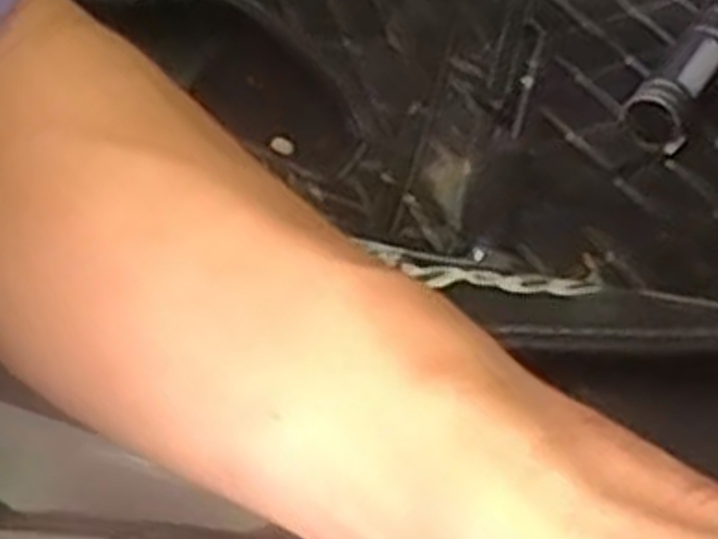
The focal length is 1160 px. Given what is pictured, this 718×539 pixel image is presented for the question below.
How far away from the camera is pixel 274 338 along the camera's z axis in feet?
0.751

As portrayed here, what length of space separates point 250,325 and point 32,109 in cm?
9.9

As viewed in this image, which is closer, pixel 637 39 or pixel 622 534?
pixel 622 534

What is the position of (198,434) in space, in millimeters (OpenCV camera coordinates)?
(-34, 35, 245)

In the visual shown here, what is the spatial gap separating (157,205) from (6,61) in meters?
0.073

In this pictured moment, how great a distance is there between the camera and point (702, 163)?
0.607 metres

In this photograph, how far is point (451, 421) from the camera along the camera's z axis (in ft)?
0.626

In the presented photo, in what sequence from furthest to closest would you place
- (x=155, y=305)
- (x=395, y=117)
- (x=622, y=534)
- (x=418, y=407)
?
(x=395, y=117), (x=155, y=305), (x=418, y=407), (x=622, y=534)

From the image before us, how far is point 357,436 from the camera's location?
0.685ft

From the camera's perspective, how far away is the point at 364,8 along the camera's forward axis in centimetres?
58.7

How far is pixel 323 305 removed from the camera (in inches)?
8.84

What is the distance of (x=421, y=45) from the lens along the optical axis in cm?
60.4

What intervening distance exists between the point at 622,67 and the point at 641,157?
6.9 centimetres

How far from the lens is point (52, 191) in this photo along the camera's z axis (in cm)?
27.8

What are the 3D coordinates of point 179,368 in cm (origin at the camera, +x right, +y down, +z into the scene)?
(-3.8, 2.1, 24.3)

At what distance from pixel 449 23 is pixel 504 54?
35 mm

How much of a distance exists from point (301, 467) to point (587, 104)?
0.434m

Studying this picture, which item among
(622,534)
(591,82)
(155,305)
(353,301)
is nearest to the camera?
(622,534)

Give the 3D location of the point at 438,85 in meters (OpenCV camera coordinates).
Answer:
(0.040, -0.094, 0.592)

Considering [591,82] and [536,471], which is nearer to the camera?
[536,471]

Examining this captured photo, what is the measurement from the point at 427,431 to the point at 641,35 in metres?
0.511

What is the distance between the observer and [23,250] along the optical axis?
278 millimetres

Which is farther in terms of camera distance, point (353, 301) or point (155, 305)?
point (155, 305)
